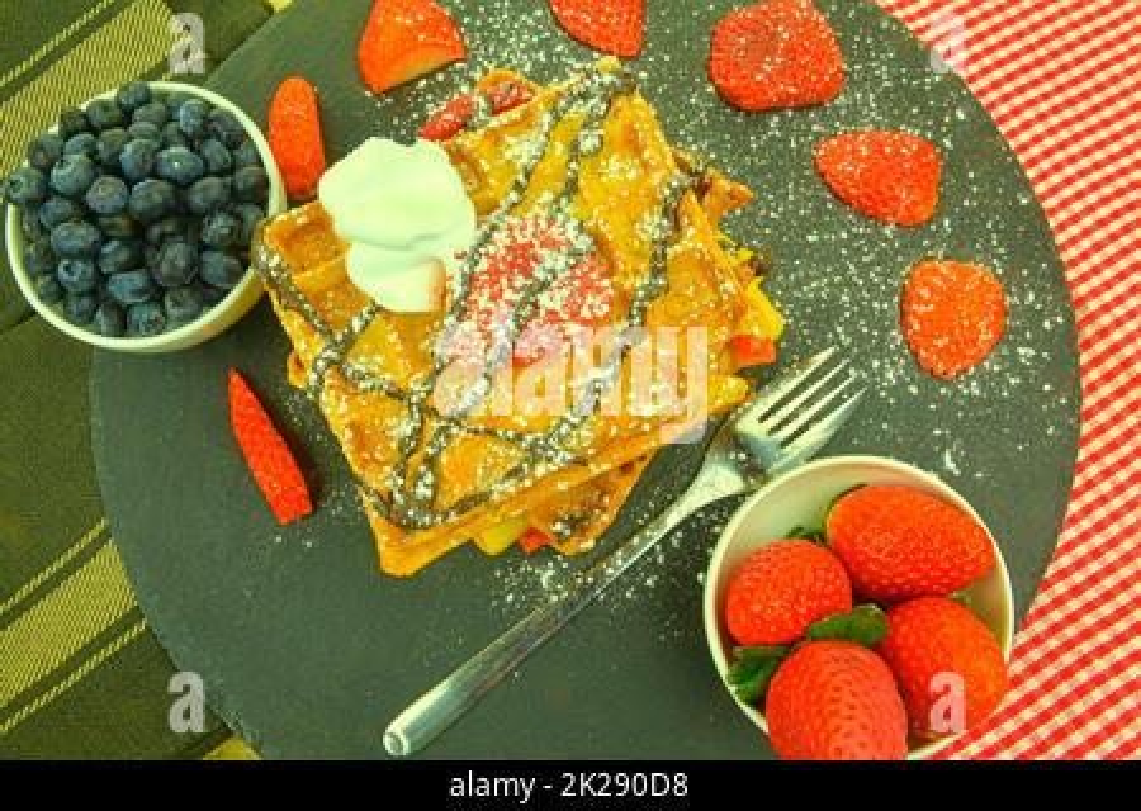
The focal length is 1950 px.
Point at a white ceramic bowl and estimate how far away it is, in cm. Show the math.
Location: (810, 513)
Opposite edges: (718, 541), (1005, 563)
Apparent size = sqrt((1005 - 718)^2 + (563 - 541)^2) = 288 px
Physical size: about 8.9 cm
Distance from the camera = focal length * physical size / apparent size = 1950 * 8.9 / 288 = 60.3 cm
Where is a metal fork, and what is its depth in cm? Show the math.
Location: (721, 477)
Opposite edges: (391, 751), (848, 371)
Apparent size = sqrt((848 - 391)^2 + (751 - 371)^2) = 594 px
Physical size: about 18.9 cm
Distance from the camera = focal length * physical size / apparent size = 1950 * 18.9 / 594 = 62.0 cm
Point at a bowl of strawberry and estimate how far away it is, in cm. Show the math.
Location: (860, 612)
Opposite edges: (739, 510), (987, 715)
Apparent size = sqrt((987 - 739)^2 + (715 - 510)^2) = 322 px
Physical size: about 9.4 cm
Distance from the camera = focal length * physical size / apparent size = 1950 * 9.4 / 322 = 56.9 cm
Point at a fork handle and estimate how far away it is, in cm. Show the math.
Location: (521, 642)
Opposite edges: (386, 748), (693, 500)
Apparent size = sqrt((693 - 386)^2 + (748 - 500)^2) = 395 px
Physical size: about 12.4 cm
Distance from the camera = focal length * physical size / apparent size = 1950 * 12.4 / 395 = 61.2 cm
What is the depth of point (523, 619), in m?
0.62
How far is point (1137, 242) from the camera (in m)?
0.69
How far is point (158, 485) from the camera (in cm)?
64.5
